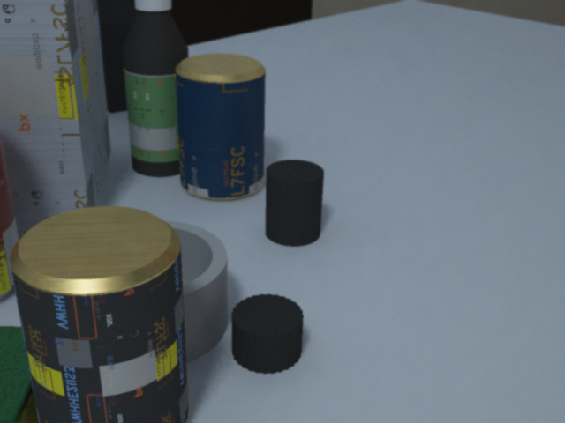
- The can at (103, 316) and the cylinder at (293, 202): which is further from the camera?
= cylinder
- Which is more close to camera, the bottle at (154, 88) or the cap at (267, 333)?
= cap
- Can you tell me which is farther away, the surface at (286, 245) or the surface at (198, 351)?
= surface at (286, 245)
- Identify the one closer to the camera: the surface at (222, 55) or the surface at (308, 314).
= surface at (308, 314)
- Need depth of the surface at (232, 246) from the camera. Give it in millimetres.
= 524
